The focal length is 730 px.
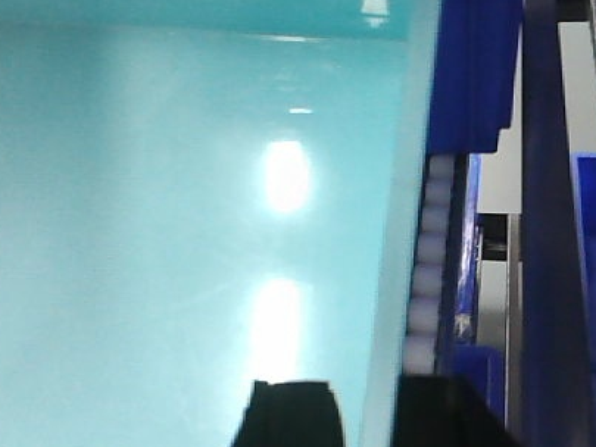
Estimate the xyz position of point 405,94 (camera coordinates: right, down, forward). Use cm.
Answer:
(2.2, -2.6, 14.8)

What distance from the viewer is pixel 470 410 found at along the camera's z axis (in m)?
0.099

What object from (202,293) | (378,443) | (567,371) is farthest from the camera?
(567,371)

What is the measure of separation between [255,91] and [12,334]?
105 millimetres

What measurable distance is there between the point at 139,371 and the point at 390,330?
11.2 centimetres

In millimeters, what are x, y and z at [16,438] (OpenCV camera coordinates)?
(-82, 64, 222)

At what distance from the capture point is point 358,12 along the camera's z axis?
24.1 cm

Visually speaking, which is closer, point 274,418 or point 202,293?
point 274,418

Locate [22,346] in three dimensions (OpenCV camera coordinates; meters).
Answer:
(-0.083, 0.037, 0.228)

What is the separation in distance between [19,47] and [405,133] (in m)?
0.156

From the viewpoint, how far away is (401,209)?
0.145 m

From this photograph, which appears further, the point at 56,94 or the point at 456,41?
the point at 456,41

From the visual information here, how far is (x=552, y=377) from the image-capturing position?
1.518 feet

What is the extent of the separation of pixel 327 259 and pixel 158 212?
54 millimetres

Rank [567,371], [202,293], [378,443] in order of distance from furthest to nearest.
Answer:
[567,371], [202,293], [378,443]

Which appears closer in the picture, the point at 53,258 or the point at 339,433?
the point at 339,433

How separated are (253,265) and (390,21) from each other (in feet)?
0.315

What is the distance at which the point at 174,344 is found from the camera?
0.719 ft

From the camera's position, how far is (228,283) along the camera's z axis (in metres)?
0.222

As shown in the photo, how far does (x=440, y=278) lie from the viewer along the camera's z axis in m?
0.531

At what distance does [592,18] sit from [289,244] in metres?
0.722

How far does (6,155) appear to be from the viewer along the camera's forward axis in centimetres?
23.8

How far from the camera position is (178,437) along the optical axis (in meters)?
0.212
